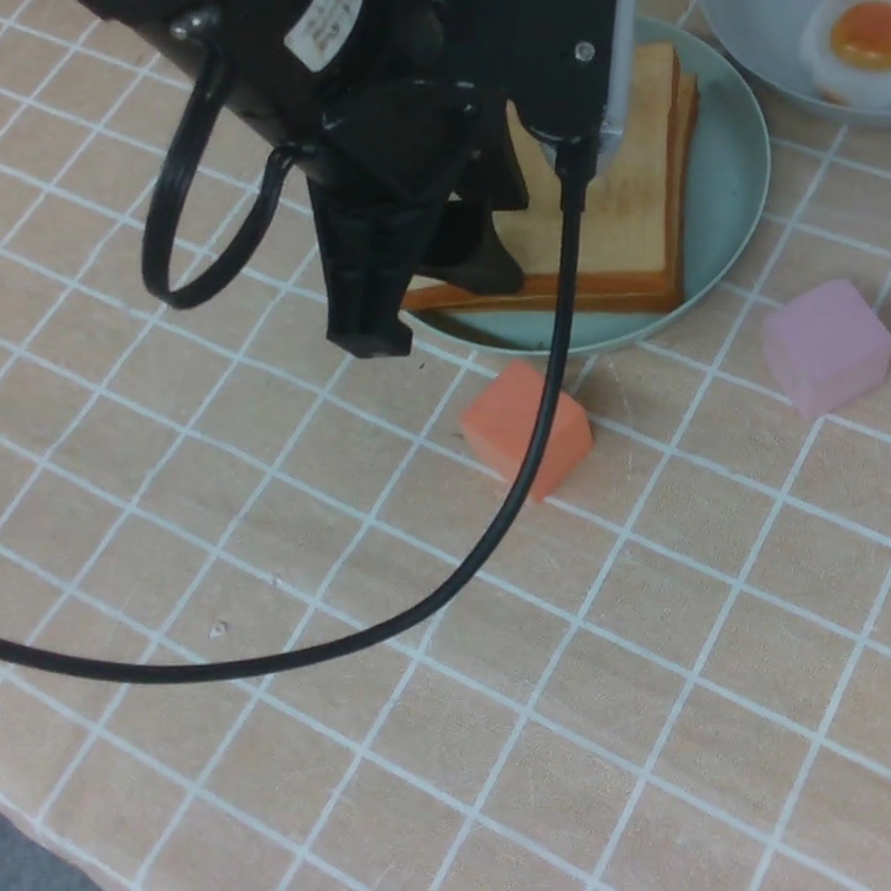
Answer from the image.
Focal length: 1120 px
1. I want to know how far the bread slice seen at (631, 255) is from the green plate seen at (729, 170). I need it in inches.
3.6 inches
